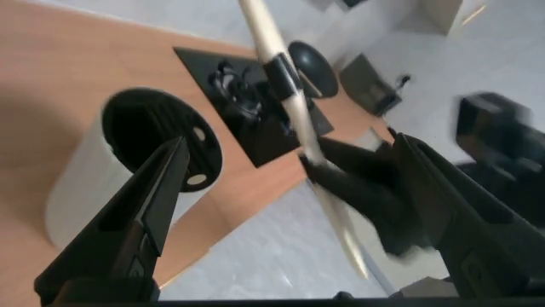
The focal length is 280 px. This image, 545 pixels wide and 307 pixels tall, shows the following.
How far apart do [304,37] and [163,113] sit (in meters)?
1.154

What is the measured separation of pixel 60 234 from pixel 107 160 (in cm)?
15.2

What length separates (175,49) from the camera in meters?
0.778

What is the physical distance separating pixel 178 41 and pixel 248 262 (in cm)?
120.4

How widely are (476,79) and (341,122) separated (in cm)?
112.5

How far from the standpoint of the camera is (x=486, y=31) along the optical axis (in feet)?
5.688

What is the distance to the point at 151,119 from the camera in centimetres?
30.3

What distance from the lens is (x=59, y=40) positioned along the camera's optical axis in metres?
0.520

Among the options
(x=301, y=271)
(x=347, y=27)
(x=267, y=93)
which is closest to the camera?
(x=267, y=93)

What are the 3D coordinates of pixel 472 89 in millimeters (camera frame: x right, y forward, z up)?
(1337, 1822, 443)

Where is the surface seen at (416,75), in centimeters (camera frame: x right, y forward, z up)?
(103.0, 194.6, 56.8)

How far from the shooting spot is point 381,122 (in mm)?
2001

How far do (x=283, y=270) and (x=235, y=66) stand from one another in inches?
51.71

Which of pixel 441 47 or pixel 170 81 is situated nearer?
pixel 170 81

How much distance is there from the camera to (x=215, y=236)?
510 mm

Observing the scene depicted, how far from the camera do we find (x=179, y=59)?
771 millimetres

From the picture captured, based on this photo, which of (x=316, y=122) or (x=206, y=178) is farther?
(x=316, y=122)

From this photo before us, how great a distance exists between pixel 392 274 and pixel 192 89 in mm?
2032

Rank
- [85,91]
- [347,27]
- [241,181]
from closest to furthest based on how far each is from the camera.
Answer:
[85,91]
[241,181]
[347,27]

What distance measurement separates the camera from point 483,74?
1783mm

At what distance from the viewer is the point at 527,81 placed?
169.7cm

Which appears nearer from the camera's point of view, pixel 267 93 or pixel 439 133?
pixel 267 93

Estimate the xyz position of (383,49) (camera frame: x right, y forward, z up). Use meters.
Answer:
(0.816, 2.000, 0.775)
